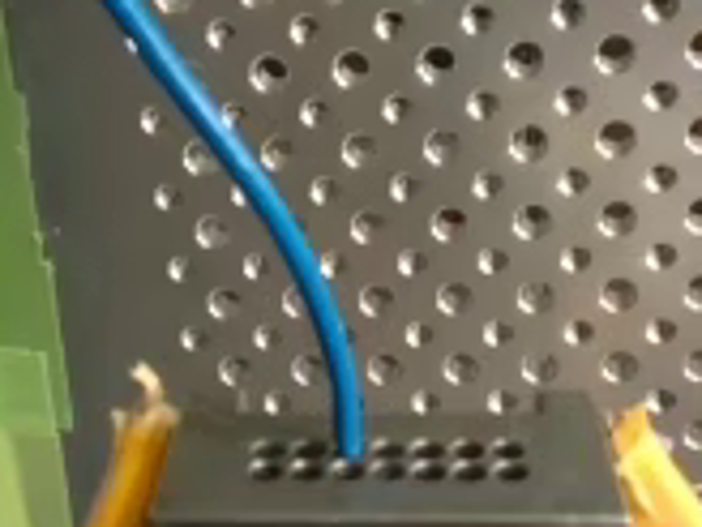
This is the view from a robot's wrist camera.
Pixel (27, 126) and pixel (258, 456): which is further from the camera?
pixel (27, 126)
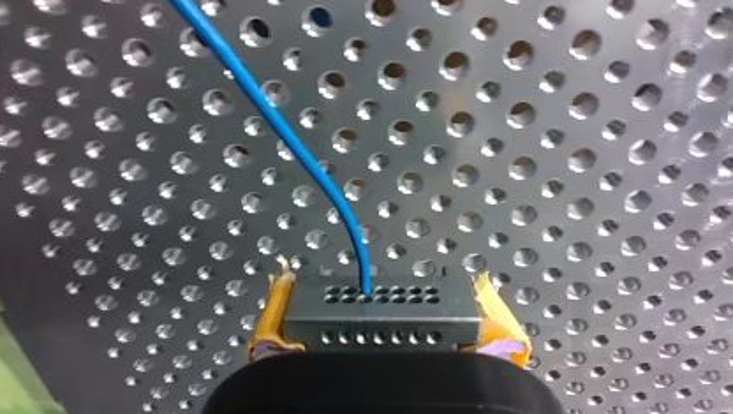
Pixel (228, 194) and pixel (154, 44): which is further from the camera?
pixel (228, 194)
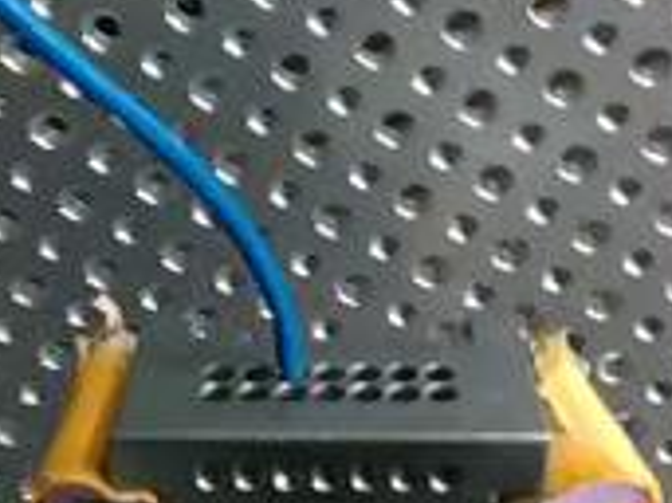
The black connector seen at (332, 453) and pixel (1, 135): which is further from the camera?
pixel (1, 135)
